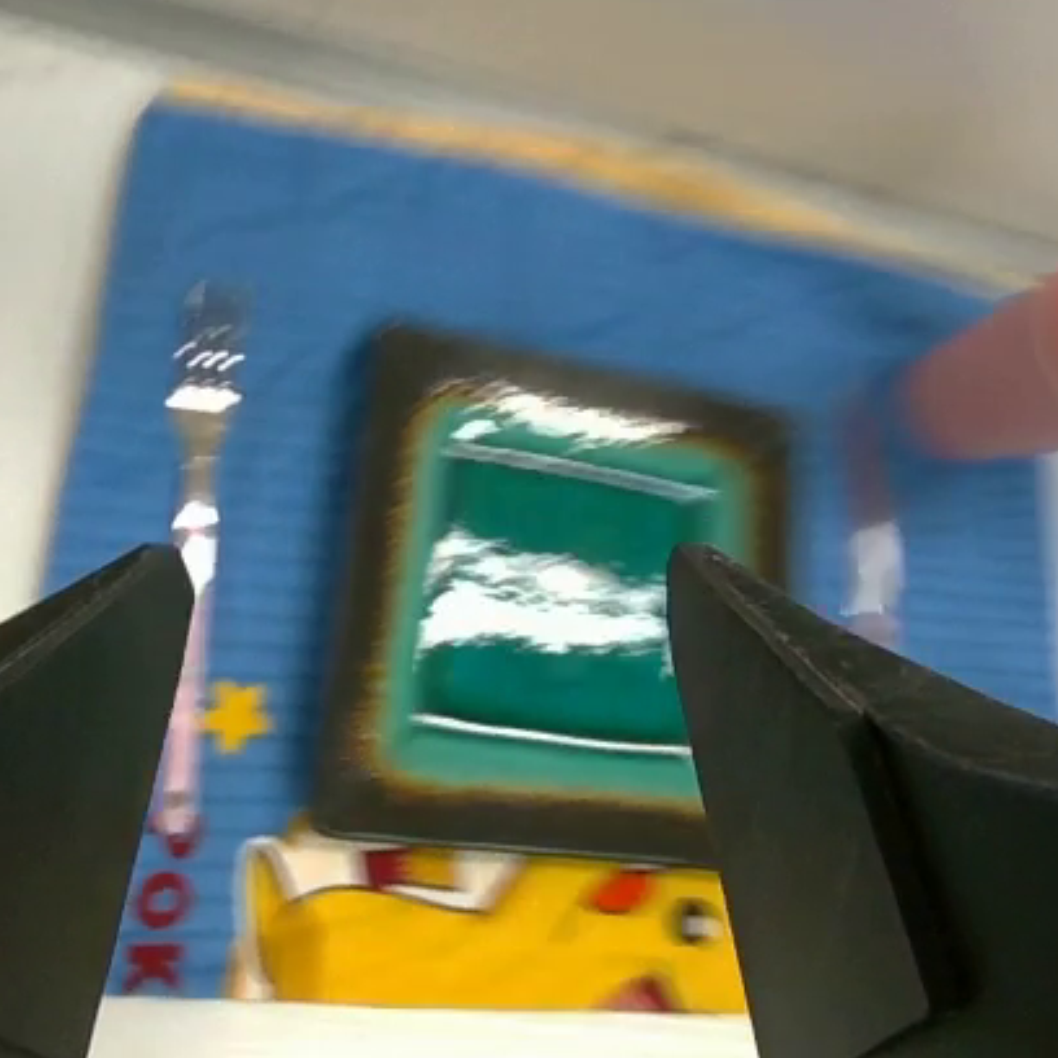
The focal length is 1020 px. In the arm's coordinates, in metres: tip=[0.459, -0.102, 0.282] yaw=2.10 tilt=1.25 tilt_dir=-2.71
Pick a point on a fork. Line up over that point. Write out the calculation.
Fork: at (203, 400)
Where the gripper would land: (257, 723)
Error right in the image ≈ -0.030 m
Error up in the image ≈ 0.125 m
Image right, in the arm's axes = (cos(yaw), sin(yaw)) = (cos(2.10), sin(2.10)) = (-0.505, 0.863)
Image up, in the arm's axes = (-sin(yaw), cos(yaw)) = (-0.863, -0.505)
Move = error right × image right + error up × image up = -0.030 × (-0.505, 0.863) + 0.125 × (-0.863, -0.505) = (-0.093, -0.089) m
Goal = tip + move = (0.459, -0.102) + (-0.093, -0.089) = (0.366, -0.191) m
Distance to move = √((-0.093)² + (-0.089)²) = 0.129 m
Lined up before the move (within 0.02 m)? 0.129 ≥ 0.02, so no
